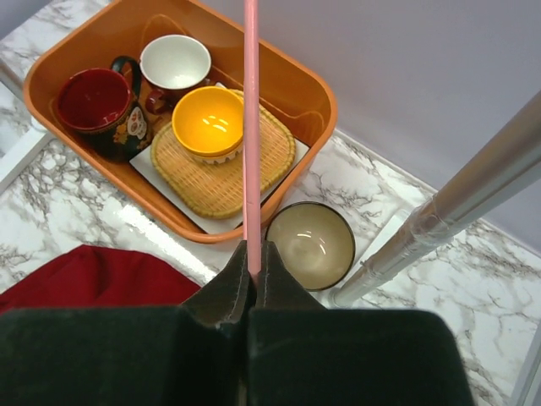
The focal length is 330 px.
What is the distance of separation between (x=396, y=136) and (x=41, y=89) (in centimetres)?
52.8

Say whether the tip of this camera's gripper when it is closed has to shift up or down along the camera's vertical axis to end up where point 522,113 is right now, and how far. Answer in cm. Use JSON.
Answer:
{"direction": "up", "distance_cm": 4.6}

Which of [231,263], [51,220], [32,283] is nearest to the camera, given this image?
[231,263]

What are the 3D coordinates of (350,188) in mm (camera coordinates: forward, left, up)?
(577, -135, 29)

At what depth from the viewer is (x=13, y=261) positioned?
0.520 metres

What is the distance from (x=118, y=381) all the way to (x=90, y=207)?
600 millimetres

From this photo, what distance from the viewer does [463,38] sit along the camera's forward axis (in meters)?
0.355

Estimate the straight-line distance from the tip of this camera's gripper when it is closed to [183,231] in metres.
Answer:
0.240

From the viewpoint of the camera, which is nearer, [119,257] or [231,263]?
[231,263]

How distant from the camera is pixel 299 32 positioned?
0.488m

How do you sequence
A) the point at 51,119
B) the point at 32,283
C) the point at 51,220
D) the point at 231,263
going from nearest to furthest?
the point at 231,263
the point at 51,119
the point at 32,283
the point at 51,220

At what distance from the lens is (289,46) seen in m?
0.525

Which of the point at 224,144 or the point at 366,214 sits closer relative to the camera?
the point at 224,144

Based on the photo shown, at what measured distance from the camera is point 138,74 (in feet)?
1.720

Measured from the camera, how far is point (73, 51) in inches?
18.44

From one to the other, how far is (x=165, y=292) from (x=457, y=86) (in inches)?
18.55

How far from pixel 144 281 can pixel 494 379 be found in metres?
0.529

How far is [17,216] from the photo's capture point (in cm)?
54.5

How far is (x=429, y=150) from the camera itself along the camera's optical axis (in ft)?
1.713

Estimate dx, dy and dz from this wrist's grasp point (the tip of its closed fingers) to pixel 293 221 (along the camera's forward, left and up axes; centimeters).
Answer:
(35.6, -3.8, -0.5)

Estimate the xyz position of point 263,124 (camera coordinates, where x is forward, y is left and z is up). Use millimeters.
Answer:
(545, 16, 131)

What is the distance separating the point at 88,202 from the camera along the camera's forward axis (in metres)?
0.556

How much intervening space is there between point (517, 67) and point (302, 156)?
0.950 ft

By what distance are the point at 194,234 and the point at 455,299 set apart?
41.6 cm

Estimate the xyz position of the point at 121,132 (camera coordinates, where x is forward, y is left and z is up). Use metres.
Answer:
(0.481, 0.221, 0.106)

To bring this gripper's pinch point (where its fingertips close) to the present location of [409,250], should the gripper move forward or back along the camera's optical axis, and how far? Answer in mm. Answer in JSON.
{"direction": "forward", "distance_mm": 42}
